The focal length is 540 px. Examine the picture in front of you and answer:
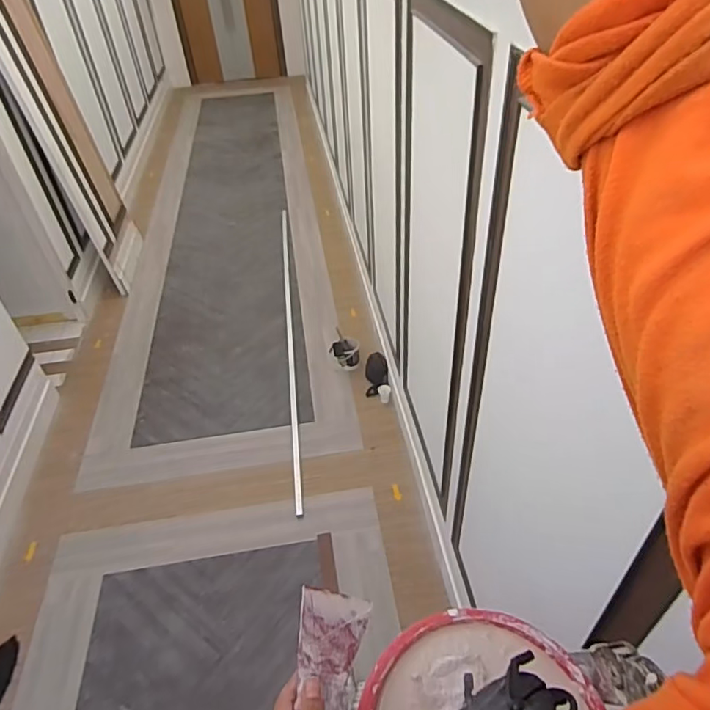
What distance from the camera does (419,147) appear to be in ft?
7.883

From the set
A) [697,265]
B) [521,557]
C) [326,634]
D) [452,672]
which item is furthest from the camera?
[521,557]

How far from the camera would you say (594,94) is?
0.660 feet

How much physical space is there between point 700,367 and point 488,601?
218.3cm

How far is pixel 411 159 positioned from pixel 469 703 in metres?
2.376

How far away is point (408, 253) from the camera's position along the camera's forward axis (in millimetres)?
2736

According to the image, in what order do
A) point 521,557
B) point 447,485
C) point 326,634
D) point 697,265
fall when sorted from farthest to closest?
point 447,485, point 521,557, point 326,634, point 697,265

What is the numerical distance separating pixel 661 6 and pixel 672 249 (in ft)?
0.257

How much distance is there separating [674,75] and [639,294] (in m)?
0.074

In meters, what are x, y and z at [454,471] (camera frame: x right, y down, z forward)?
(0.437, 0.510, 2.322)

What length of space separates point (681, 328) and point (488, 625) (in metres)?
0.678

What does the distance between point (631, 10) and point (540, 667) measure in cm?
73.5

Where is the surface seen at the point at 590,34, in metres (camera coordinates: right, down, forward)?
(0.085, -0.115, 0.192)

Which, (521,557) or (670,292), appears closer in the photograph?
(670,292)

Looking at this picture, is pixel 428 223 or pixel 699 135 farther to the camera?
pixel 428 223

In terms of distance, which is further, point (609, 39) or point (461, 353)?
point (461, 353)

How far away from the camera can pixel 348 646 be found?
579 mm

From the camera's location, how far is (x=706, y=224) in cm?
17.2

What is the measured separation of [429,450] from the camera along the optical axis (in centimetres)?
292.2

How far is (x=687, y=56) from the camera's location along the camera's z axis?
6.88 inches

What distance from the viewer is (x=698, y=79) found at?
176mm

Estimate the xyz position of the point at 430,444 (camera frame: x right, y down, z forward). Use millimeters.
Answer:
(413, 479, 2865)

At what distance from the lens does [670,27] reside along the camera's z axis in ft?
0.571
